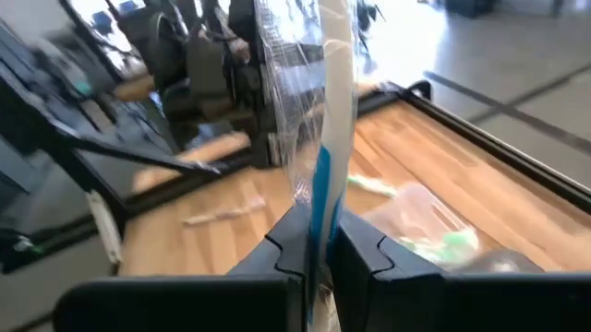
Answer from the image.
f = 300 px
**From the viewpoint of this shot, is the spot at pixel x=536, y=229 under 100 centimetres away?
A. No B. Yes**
B

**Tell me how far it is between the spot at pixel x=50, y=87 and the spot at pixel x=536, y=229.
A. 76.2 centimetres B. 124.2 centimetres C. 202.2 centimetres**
C

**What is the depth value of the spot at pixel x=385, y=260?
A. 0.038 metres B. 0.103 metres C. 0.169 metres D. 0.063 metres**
D

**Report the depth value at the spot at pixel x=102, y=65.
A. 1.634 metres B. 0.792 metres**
A

